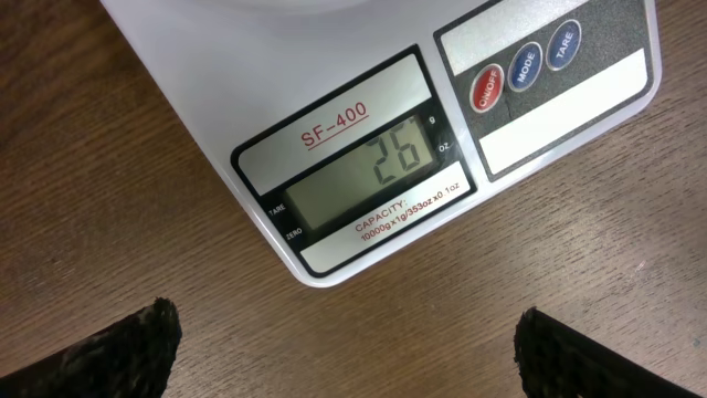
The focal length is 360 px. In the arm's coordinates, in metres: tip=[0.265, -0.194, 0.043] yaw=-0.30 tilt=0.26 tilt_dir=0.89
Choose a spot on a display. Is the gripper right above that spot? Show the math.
Display: at (393, 155)
Spot straight below the gripper: (341, 269)
Offset right in the picture ≈ 0.016 m
Offset up in the picture ≈ 0.042 m
Picture right, in the arm's axes = (cos(yaw), sin(yaw)) = (cos(-0.30), sin(-0.30)) = (0.955, -0.296)
Picture up, in the arm's axes = (-sin(yaw), cos(yaw)) = (0.296, 0.955)
Move = offset right × picture right + offset up × picture up = 0.016 × (0.955, -0.296) + 0.042 × (0.296, 0.955) = (0.028, 0.035) m
New position = tip + move = (0.265, -0.194) + (0.028, 0.035) = (0.293, -0.159) m
Distance to move = √(0.028² + 0.035²) = 0.045 m
Lined up (within 0.02 m)? 0.045 ≥ 0.02, so no
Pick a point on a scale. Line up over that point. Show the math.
Scale: at (371, 110)
Spot straight below the gripper: (341, 269)
Offset right in the picture ≈ 0.009 m
Offset up in the picture ≈ 0.057 m
Picture right, in the arm's axes = (cos(yaw), sin(yaw)) = (cos(-0.30), sin(-0.30)) = (0.955, -0.296)
Picture up, in the arm's axes = (-sin(yaw), cos(yaw)) = (0.296, 0.955)
Move = offset right × picture right + offset up × picture up = 0.009 × (0.955, -0.296) + 0.057 × (0.296, 0.955) = (0.025, 0.052) m
New position = tip + move = (0.265, -0.194) + (0.025, 0.052) = (0.290, -0.142) m
Distance to move = √(0.025² + 0.052²) = 0.058 m
Lined up to begin with (within 0.02 m)? 0.058 ≥ 0.02, so no
